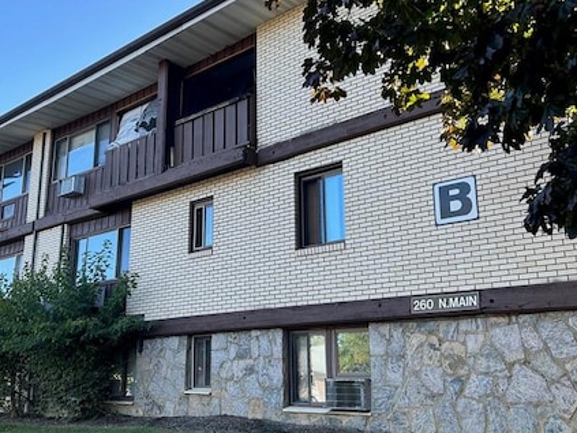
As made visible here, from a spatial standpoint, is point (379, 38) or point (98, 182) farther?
point (98, 182)

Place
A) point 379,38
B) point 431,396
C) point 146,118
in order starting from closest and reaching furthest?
point 379,38 < point 431,396 < point 146,118

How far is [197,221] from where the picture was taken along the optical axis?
12698 mm

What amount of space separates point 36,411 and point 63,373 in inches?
73.2

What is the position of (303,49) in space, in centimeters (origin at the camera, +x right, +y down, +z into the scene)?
(26, -289, 1143)

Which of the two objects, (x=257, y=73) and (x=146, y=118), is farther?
(x=146, y=118)

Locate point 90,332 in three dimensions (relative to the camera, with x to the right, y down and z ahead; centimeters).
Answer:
(-368, 216, 1208)

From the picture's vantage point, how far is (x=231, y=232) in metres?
11.7

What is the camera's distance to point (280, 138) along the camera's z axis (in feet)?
37.3

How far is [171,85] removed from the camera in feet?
44.6

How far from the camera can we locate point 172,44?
1284 centimetres

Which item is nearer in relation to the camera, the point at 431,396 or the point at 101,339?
the point at 431,396

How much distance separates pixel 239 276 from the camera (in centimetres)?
1137

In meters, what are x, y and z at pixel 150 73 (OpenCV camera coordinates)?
(-3.00, -3.12, 14.08)

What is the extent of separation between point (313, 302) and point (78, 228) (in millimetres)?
7537

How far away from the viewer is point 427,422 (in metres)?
8.60

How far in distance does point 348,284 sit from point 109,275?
21.2 feet

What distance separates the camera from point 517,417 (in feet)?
25.9

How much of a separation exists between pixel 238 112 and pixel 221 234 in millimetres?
2249

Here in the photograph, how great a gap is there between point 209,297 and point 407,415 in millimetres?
4319

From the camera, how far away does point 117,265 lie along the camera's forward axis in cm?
1419

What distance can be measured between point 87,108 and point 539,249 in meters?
11.5

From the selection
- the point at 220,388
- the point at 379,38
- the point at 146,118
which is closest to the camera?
the point at 379,38
